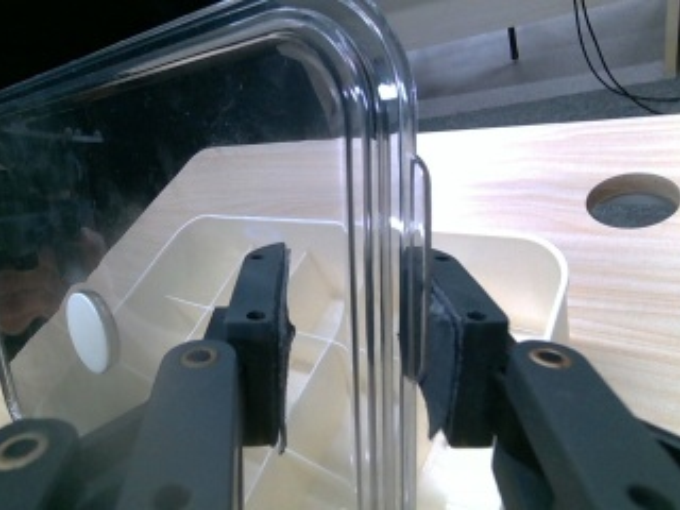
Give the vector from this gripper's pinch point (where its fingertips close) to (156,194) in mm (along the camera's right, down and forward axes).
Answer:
(-76, -33, 71)

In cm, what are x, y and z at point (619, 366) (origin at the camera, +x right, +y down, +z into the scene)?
(14.0, 5.6, 24.2)

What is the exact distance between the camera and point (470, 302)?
83 mm

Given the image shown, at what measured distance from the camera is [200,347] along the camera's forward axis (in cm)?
6.8

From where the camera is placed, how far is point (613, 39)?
1.47m

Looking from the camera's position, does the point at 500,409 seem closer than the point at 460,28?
Yes

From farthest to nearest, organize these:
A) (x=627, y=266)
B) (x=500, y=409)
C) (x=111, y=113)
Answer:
(x=627, y=266), (x=111, y=113), (x=500, y=409)

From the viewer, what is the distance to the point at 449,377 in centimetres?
8.0

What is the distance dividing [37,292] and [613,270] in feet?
1.08

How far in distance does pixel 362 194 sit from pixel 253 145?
7.0cm

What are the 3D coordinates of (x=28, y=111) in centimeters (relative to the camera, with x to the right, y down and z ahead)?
(-14.6, -6.8, 20.5)

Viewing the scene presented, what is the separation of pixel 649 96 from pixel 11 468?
1.53m

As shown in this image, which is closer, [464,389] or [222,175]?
[464,389]

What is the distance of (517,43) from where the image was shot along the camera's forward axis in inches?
67.18

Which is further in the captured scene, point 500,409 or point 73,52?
point 73,52

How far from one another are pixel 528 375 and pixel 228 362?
0.04 meters

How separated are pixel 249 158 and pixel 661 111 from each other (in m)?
1.38

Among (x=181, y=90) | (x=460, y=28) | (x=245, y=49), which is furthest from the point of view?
(x=460, y=28)

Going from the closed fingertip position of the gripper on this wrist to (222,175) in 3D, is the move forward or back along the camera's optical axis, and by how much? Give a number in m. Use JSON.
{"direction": "forward", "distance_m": 0.051}

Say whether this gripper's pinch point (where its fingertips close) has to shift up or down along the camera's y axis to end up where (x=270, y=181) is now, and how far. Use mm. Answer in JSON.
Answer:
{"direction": "up", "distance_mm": 33}

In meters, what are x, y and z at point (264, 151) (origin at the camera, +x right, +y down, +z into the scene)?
(-0.024, -0.032, 0.143)

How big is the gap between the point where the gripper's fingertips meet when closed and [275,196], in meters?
0.05

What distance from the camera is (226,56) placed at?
120 millimetres

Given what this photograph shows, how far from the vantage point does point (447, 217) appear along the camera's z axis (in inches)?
14.18

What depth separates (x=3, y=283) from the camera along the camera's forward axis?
0.26 metres

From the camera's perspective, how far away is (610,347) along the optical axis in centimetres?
25.0

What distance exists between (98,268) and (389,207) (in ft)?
0.60
